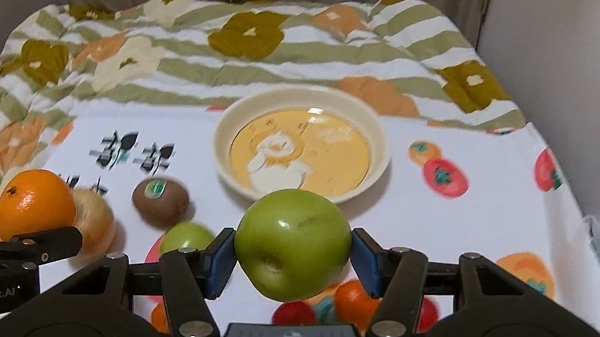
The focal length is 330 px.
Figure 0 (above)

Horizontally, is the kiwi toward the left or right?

Left

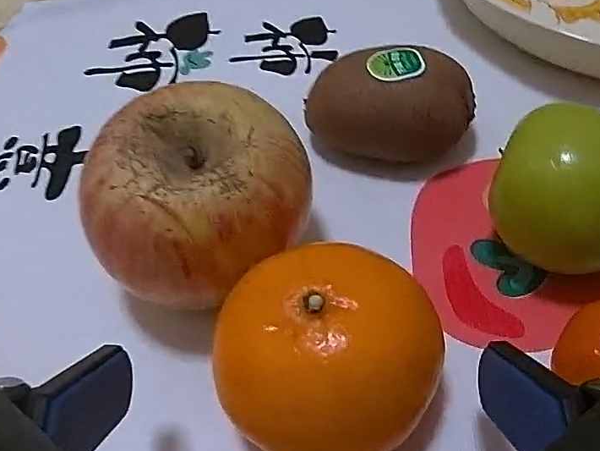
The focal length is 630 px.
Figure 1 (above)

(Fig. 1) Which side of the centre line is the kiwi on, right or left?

Right

